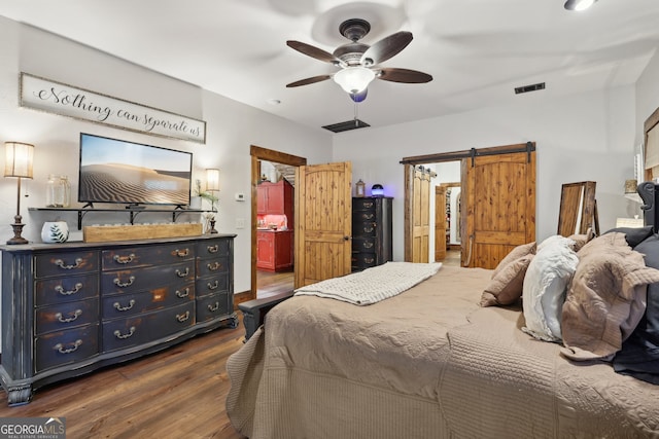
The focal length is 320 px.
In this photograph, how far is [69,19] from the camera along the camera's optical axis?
2461 mm

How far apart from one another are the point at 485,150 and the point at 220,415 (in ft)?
14.4

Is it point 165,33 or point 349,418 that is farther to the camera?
point 165,33

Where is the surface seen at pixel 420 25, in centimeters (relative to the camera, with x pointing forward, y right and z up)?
(251, 71, 151)

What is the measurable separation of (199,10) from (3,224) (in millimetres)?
2152

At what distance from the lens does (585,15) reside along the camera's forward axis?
2402 mm

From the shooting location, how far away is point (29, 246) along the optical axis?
7.18 ft

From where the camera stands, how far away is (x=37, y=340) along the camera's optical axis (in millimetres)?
2170

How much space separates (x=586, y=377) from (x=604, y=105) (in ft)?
13.4

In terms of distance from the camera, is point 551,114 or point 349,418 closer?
point 349,418

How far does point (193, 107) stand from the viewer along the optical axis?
12.2 feet

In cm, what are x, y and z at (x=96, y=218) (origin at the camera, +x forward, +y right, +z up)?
(290, -209, 1)

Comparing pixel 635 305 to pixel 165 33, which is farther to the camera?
pixel 165 33

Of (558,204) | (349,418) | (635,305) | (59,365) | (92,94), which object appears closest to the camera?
(635,305)

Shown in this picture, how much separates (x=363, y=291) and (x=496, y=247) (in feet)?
10.7

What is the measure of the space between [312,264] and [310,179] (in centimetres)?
140

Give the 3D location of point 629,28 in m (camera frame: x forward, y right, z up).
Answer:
(2.56, 2.37, 1.51)

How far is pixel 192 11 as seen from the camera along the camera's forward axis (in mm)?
2365

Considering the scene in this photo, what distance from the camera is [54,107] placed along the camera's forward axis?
2674 millimetres

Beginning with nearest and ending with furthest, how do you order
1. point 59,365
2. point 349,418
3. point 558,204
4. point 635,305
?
point 635,305 → point 349,418 → point 59,365 → point 558,204

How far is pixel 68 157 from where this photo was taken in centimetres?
277

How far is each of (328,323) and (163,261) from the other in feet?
6.47

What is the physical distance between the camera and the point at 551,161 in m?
4.12
